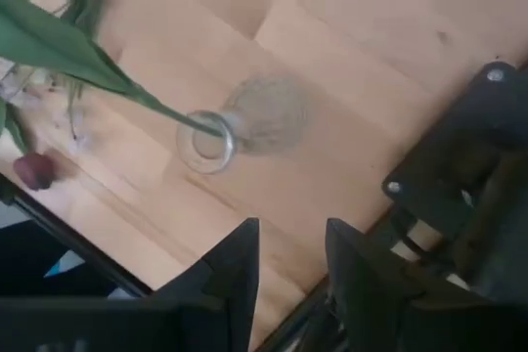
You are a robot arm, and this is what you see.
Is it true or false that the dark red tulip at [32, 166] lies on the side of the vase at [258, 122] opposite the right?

true

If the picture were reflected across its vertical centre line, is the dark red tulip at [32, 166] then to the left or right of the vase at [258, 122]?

right

